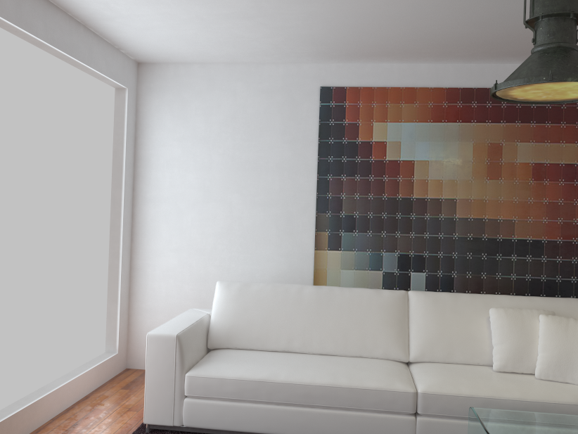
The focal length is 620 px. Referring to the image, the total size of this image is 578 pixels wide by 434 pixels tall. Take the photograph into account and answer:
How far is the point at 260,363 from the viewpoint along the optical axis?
3.74m

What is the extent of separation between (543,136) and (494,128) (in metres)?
0.36

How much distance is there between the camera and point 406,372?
3.77 meters

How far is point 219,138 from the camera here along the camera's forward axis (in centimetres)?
500

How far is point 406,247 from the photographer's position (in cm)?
484

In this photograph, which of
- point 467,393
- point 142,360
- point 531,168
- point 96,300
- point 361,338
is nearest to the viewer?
point 467,393

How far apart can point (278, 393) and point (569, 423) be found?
148cm

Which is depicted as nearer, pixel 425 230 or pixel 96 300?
pixel 425 230

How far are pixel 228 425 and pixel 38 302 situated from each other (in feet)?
11.1

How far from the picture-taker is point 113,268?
488cm

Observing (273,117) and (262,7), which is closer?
(262,7)

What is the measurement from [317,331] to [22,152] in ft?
12.8

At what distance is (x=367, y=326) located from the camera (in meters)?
4.03

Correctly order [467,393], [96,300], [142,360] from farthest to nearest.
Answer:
[96,300] → [142,360] → [467,393]

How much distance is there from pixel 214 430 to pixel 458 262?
2291mm

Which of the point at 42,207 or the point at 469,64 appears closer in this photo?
the point at 469,64

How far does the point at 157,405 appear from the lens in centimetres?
358

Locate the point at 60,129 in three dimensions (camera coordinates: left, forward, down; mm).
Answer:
(2369, 6386, -905)

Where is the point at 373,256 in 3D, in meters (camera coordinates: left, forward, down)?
(-0.66, 4.86, 0.30)

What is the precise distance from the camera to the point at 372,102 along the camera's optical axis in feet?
15.9

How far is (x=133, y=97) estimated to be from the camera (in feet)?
16.4

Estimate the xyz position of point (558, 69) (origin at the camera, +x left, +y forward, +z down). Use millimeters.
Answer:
(-1208, 2829, -659)

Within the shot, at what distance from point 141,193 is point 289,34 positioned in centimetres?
184
